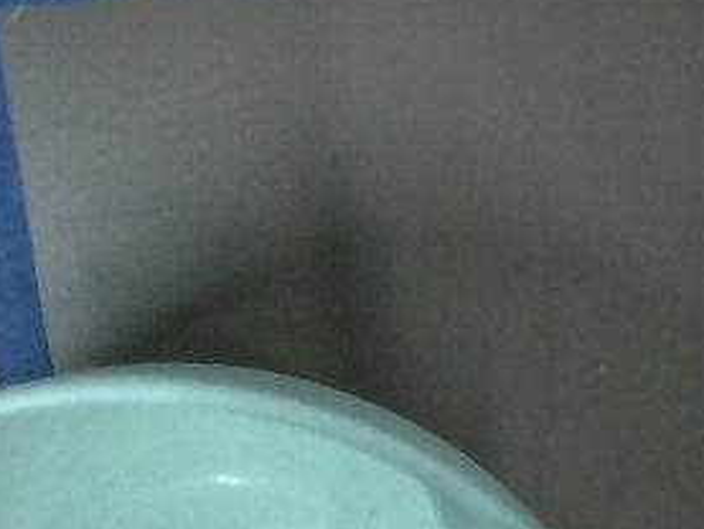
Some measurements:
> Give the depth of the point at (329, 352) relative to the camera. Round it.
Looks like 19cm.
> Say whether the point at (247, 479) is located less than 40cm from the camera that shot this.
Yes
> Next, the distance between the point at (153, 209) and the point at (540, 169). Round it.
About 6cm, straight-line.
> Depth estimate for the point at (207, 344), please. Round it.
Approximately 19cm.
